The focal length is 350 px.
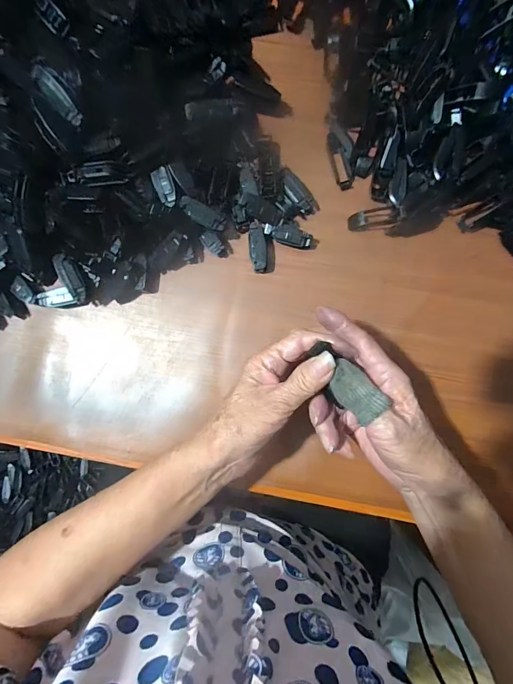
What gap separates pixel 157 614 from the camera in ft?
0.886

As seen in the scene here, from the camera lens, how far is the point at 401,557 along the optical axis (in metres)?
0.453

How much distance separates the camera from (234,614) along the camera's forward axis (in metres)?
0.273

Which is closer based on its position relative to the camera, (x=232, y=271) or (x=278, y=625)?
(x=278, y=625)

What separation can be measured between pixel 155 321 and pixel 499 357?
14.25 inches

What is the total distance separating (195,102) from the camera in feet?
1.099

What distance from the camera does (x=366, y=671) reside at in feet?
0.842

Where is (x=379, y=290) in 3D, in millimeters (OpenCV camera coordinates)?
(128, -54, 369)

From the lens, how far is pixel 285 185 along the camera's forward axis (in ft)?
1.180

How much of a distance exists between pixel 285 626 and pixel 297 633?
0.41 inches

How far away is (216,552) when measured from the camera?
1.138 feet

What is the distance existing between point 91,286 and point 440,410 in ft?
1.242

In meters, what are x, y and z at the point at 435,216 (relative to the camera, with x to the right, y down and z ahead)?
(0.186, -0.131, 0.367)

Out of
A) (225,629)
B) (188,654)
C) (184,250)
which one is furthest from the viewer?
(184,250)

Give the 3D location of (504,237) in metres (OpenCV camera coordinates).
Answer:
(0.251, -0.106, 0.357)

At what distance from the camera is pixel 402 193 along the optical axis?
0.358 m

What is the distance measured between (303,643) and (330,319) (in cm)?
24.1

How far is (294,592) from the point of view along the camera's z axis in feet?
1.045

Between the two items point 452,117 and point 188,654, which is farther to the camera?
point 452,117

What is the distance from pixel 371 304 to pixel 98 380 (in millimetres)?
295

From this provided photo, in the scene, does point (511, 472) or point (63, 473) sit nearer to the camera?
point (511, 472)

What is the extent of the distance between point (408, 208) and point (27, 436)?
462 mm

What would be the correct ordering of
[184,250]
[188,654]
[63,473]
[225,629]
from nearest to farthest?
1. [188,654]
2. [225,629]
3. [184,250]
4. [63,473]
